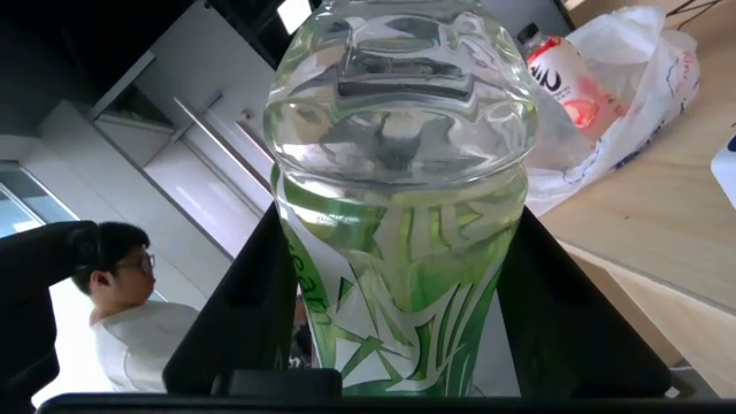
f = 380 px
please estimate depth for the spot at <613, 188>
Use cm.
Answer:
45.9 cm
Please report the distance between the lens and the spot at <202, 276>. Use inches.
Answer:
94.9 in
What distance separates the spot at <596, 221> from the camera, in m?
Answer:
0.435 m
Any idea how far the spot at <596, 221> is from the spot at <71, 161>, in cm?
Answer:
277.0 cm
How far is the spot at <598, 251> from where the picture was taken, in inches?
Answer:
15.6 in
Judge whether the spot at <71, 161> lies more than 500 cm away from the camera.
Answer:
no
